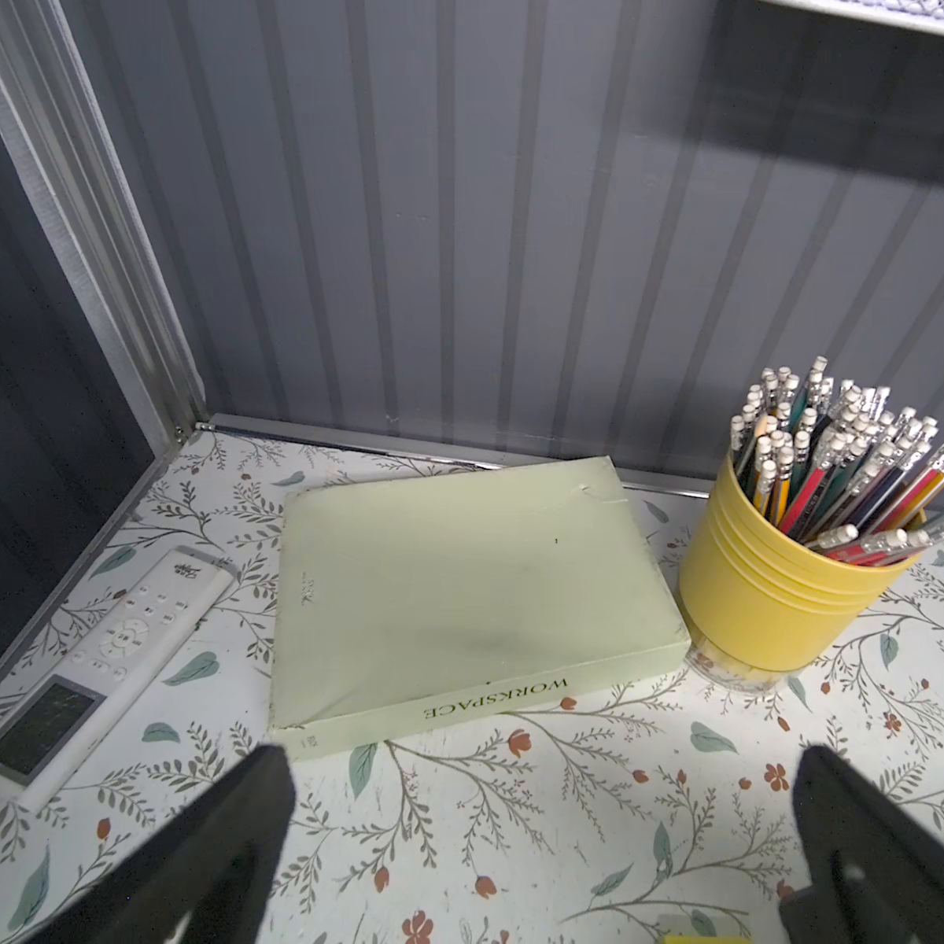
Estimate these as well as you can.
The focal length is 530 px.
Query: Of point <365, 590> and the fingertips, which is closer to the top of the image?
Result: point <365, 590>
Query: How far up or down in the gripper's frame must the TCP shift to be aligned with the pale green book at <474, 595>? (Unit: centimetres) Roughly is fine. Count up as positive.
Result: -15
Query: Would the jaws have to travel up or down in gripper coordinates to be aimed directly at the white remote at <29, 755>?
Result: down
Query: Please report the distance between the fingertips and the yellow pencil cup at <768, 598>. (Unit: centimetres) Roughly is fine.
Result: 26
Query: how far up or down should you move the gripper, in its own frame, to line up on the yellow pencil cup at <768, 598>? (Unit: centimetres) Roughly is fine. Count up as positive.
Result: -12
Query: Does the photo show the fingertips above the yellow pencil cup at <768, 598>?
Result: no
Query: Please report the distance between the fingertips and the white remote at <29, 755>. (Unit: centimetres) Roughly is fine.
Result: 36
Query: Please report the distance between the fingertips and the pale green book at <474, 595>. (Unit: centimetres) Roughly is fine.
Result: 28
